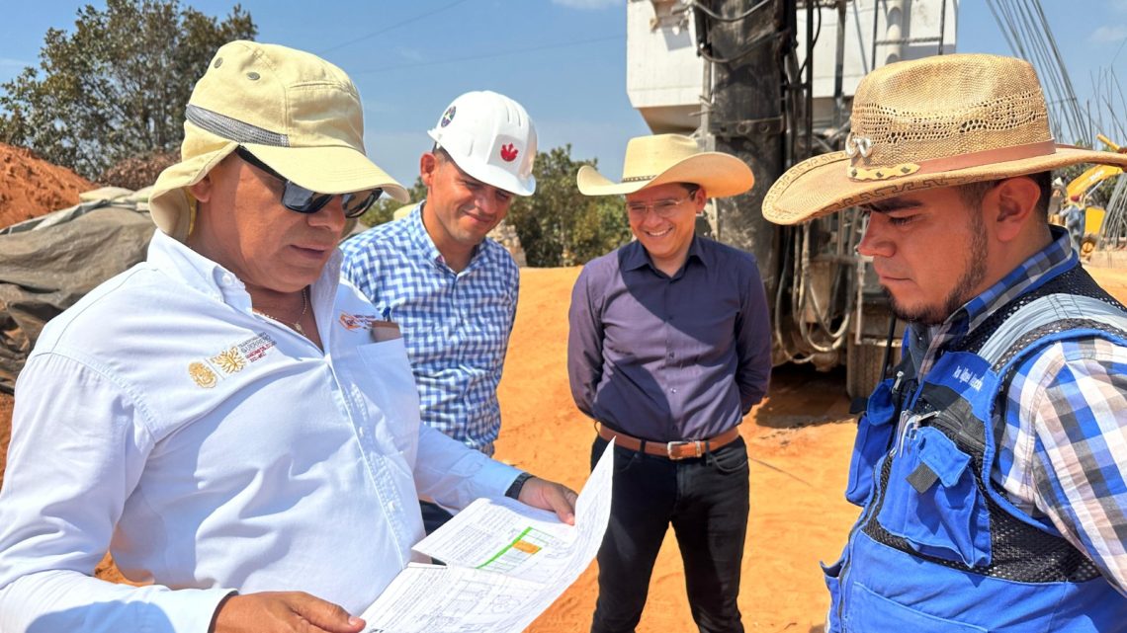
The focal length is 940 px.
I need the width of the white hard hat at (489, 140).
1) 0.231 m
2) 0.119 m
1)
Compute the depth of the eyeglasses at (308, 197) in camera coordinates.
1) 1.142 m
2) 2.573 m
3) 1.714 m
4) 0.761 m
1)
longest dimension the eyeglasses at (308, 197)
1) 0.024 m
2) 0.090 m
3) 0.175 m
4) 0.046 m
3)
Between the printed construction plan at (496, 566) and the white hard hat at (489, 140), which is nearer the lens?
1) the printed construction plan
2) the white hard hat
1)
